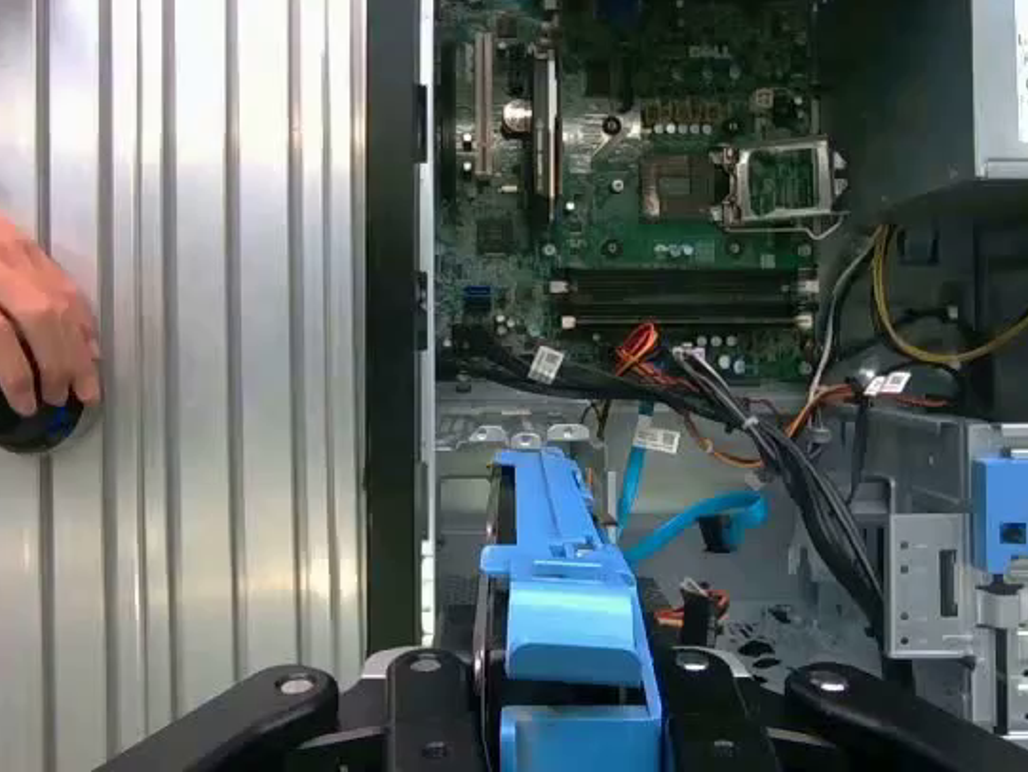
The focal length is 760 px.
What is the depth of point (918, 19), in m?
0.365
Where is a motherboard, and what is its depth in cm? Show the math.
Pixel: (629, 173)
Edges: (616, 343), (640, 19)
Span in the image = √((640 − 616)² + (343 − 19)²) = 325 px
Actual span ≈ 20.1 cm
Depth = focal length × actual span / span in the image = 760 × 20.1 / 325 = 47.0 cm
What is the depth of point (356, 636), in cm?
47.3
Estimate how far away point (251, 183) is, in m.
0.475
